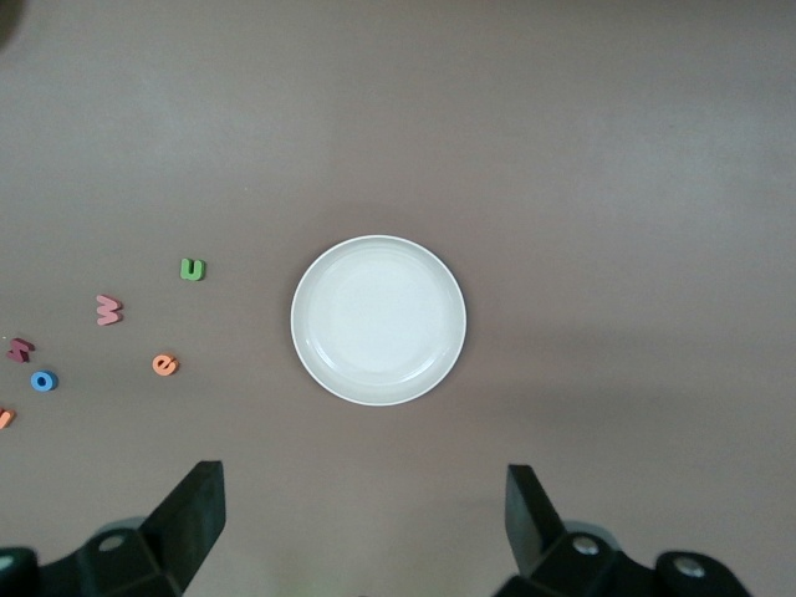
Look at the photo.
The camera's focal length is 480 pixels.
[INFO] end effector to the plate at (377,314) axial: 15.8 inches
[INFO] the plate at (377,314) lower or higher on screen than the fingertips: higher
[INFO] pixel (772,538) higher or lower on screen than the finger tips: lower
